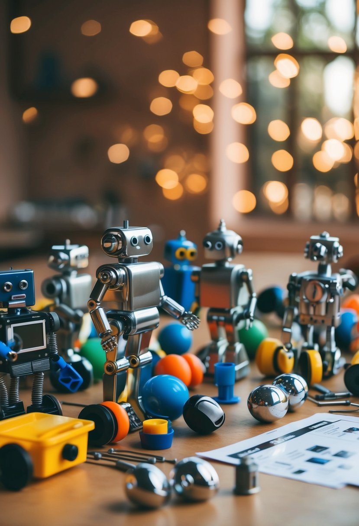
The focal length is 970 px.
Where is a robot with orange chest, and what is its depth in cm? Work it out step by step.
Pixel: (224, 299)
Endpoints: (221, 219), (236, 379)
Apparent size = √((236 - 221)² + (379 - 219)²) = 161 px
Actual size ≈ 15.0 cm
Depth = focal length × actual size / apparent size = 970 × 15.0 / 161 = 90.4 cm
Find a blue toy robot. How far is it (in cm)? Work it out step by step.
Pixel: (180, 270)
Endpoints: (180, 231), (186, 309)
Apparent size = √((186 - 180)² + (309 - 231)²) = 78 px
Actual size ≈ 8.1 cm
Depth = focal length × actual size / apparent size = 970 × 8.1 / 78 = 100.7 cm
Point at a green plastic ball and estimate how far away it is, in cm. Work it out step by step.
Pixel: (253, 337)
Endpoints: (248, 357), (259, 319)
Apparent size = √((259 - 248)² + (357 - 319)²) = 40 px
Actual size ≈ 3.9 cm
Depth = focal length × actual size / apparent size = 970 × 3.9 / 40 = 94.6 cm
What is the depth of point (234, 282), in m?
0.901
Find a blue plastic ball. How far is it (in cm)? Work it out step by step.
Pixel: (165, 396)
Endpoints: (142, 396), (188, 397)
Apparent size = √((188 - 142)² + (397 - 396)²) = 46 px
Actual size ≈ 3.7 cm
Depth = focal length × actual size / apparent size = 970 × 3.7 / 46 = 78.0 cm
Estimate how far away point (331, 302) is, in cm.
88.8
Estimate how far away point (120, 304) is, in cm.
78.2
